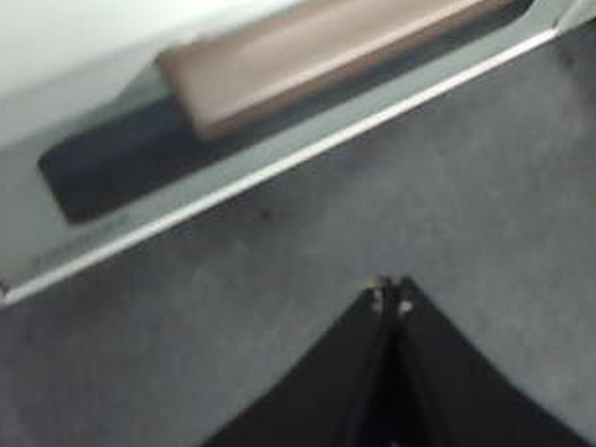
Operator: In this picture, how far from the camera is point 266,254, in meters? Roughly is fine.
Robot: approx. 0.44 meters
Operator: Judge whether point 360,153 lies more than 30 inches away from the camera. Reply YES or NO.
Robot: NO
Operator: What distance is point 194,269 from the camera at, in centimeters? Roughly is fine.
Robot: approx. 43 centimeters
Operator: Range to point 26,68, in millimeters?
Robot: approx. 237 millimeters
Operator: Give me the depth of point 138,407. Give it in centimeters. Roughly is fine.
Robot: approx. 41 centimeters
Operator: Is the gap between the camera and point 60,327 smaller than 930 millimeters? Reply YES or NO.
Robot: YES
